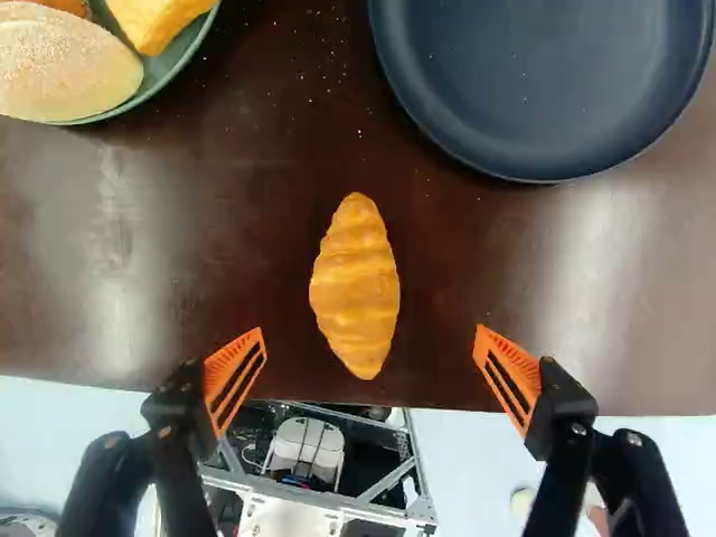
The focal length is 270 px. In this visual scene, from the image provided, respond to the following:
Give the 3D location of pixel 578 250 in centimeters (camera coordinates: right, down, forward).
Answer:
(17.7, -2.5, 22.2)

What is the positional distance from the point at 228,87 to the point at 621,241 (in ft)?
1.122

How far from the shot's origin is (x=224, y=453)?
0.549 metres

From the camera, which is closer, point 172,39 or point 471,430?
point 172,39

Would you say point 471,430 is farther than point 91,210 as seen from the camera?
Yes

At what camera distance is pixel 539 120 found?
0.658 ft

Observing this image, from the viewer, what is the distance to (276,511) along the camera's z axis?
0.500 metres

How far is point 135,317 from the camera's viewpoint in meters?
0.233

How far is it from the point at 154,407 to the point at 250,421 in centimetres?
74.9

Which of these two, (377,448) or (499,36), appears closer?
(499,36)

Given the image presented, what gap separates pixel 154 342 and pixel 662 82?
46.7cm

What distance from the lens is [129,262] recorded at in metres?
0.225

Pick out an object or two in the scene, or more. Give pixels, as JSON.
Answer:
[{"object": "oval bread roll", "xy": [62, 65]}]

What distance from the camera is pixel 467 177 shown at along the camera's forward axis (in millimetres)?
214

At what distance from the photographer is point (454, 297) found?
0.229 metres

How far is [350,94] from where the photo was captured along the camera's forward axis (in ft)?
0.670

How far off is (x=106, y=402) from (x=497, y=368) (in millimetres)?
1530

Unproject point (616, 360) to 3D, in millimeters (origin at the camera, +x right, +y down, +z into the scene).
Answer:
(226, 73, 237)
